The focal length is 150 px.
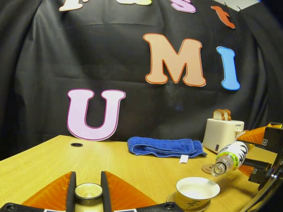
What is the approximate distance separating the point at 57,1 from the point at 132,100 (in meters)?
0.988

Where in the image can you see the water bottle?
[232, 156]

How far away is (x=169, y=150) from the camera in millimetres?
539

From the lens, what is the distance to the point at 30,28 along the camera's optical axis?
551 mm

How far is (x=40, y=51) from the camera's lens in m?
0.610

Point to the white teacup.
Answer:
(197, 193)

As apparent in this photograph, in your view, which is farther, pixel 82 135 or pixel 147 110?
pixel 147 110

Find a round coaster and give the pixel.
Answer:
(208,168)

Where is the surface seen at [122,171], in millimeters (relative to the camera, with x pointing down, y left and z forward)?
(199, 37, 353)

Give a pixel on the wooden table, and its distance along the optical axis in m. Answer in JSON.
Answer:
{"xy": [16, 178], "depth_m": 0.173}

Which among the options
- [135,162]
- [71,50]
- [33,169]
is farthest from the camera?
[71,50]

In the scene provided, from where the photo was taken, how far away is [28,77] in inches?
21.44

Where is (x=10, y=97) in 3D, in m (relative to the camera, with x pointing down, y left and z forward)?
(-0.052, 0.606, 0.476)

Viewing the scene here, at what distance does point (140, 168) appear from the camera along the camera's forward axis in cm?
39.4

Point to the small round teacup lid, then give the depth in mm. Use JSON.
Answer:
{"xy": [88, 191], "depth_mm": 102}

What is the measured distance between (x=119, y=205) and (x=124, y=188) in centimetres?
2.8

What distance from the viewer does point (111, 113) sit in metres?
0.703

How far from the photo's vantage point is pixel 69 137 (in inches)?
25.09

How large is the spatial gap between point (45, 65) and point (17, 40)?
0.236 metres

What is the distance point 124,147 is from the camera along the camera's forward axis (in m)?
0.608

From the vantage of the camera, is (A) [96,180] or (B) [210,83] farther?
(B) [210,83]

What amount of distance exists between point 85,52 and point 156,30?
44.2 centimetres

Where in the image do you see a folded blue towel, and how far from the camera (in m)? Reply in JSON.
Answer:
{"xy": [165, 146], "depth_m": 0.568}
